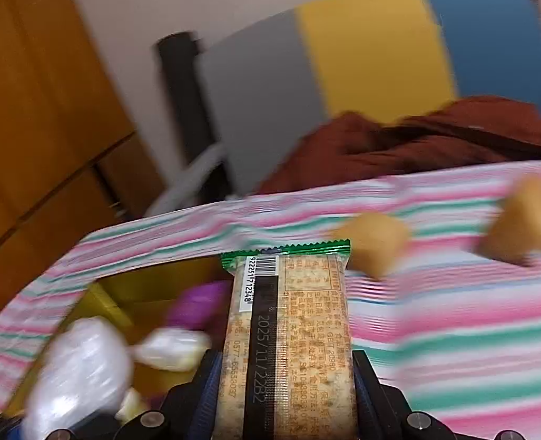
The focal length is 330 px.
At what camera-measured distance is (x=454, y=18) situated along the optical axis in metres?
0.689

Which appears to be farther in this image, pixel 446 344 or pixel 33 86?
pixel 33 86

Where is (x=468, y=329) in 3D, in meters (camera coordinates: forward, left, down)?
(0.192, -0.142, 0.073)

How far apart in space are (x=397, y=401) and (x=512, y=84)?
1022 millimetres

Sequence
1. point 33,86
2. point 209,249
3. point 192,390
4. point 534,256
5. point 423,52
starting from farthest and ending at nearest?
point 33,86 → point 423,52 → point 209,249 → point 534,256 → point 192,390

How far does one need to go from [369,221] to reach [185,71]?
1062mm

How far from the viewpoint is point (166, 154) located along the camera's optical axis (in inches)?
58.82

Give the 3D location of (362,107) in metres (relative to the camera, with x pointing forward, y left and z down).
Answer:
(0.878, -0.260, -0.334)

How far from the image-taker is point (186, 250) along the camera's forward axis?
469mm

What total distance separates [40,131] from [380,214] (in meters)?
1.148

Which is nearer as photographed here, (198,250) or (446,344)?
(446,344)

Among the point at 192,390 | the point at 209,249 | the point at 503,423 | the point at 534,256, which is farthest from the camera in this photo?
the point at 209,249

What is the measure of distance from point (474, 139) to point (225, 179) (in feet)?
2.750

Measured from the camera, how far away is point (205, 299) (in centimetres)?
29.1

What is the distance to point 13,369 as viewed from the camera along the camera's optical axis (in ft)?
1.306

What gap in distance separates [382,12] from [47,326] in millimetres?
1110

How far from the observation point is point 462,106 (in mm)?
496

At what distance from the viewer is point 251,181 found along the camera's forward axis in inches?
42.73

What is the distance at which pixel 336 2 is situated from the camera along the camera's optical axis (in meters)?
0.796

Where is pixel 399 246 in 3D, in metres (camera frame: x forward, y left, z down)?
(0.272, -0.114, 0.022)

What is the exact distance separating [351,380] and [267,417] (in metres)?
0.029

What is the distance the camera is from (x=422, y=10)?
2.348 ft

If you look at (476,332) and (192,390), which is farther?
(476,332)
